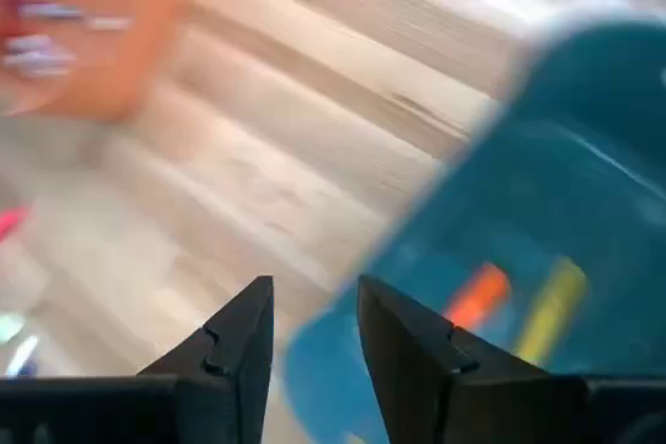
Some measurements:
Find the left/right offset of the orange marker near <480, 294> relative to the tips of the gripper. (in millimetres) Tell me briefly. It's 99 mm right.
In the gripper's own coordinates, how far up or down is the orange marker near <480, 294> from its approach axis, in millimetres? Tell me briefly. Moving 59 mm down aligns it.
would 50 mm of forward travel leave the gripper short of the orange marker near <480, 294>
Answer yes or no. yes
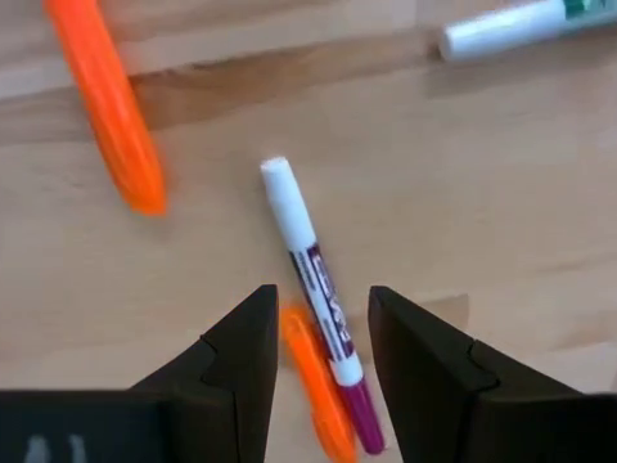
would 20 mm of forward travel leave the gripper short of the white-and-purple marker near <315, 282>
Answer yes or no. yes
